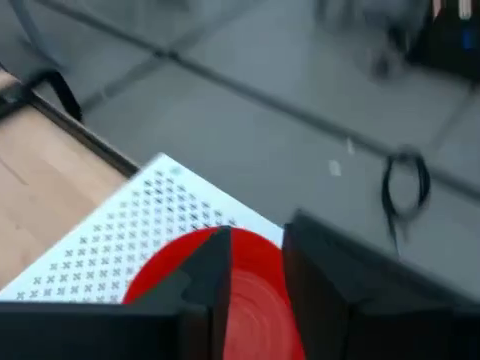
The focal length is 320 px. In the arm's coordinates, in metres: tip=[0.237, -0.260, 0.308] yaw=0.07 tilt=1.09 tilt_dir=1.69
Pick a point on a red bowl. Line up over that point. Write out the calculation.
Red bowl: at (262, 335)
Where the gripper would land: (256, 331)
Gap right in the picture ≈ 0.003 m
Gap up in the picture ≈ -0.002 m
Picture right, in the arm's axes = (cos(yaw), sin(yaw)) = (cos(0.07), sin(0.07)) = (0.998, 0.070)
Picture up, in the arm's axes = (-sin(yaw), cos(yaw)) = (-0.070, 0.998)
Move = gap right × picture right + gap up × picture up = 0.003 × (0.998, 0.070) + (-0.002) × (-0.070, 0.998) = (0.003, -0.002) m
Target = tip + move = (0.237, -0.260) + (0.003, -0.002) = (0.240, -0.262) m
Distance to move = √(0.003² + (-0.002)²) = 0.004 m
Lined up already (within 0.02 m)? 0.004 < 0.02, so yes
